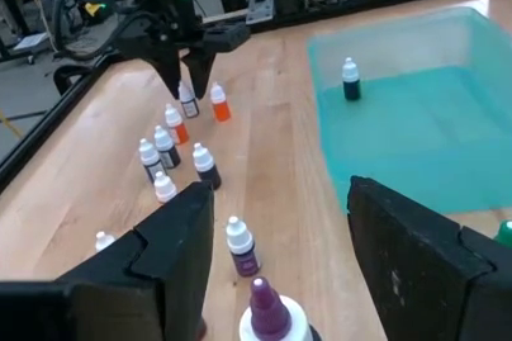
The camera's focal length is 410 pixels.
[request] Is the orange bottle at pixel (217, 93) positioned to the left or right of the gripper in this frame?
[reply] left
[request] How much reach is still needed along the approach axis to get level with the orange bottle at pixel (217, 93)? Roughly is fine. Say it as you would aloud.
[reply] three hundred eighty-three millimetres
